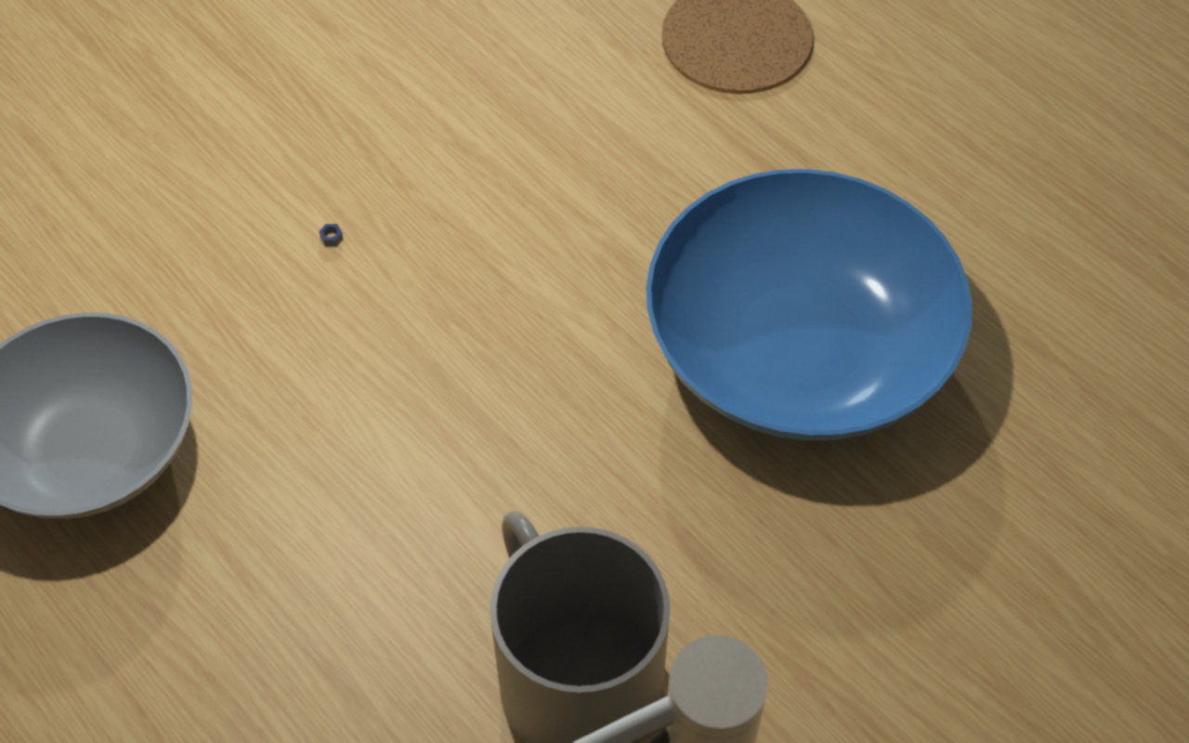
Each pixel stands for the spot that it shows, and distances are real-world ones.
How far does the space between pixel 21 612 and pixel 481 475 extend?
0.867 feet

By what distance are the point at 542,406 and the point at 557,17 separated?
31.8 cm

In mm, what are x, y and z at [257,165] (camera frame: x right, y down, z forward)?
(-220, -134, 1085)

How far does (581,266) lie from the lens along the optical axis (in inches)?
40.98

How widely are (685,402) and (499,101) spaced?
0.868ft

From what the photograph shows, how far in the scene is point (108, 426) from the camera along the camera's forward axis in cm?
97.3

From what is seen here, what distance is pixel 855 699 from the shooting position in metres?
0.886

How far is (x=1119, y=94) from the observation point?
111.8cm

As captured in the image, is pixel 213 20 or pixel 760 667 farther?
pixel 213 20

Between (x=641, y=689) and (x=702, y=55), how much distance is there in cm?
49.3

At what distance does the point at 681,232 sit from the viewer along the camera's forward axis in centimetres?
100.5

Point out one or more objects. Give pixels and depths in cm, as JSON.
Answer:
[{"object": "coaster", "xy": [737, 43], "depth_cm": 113.8}, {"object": "nut", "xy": [331, 229], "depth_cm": 105.2}]

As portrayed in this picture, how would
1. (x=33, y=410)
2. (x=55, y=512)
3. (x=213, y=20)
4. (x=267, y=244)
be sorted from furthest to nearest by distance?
(x=213, y=20)
(x=267, y=244)
(x=33, y=410)
(x=55, y=512)

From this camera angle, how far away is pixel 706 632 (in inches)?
35.72

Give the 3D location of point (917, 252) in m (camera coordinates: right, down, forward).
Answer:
(0.196, -0.072, 1.009)

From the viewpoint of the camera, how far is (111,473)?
0.957 meters

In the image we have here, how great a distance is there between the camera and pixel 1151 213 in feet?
3.488

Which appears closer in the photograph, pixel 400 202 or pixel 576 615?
pixel 576 615
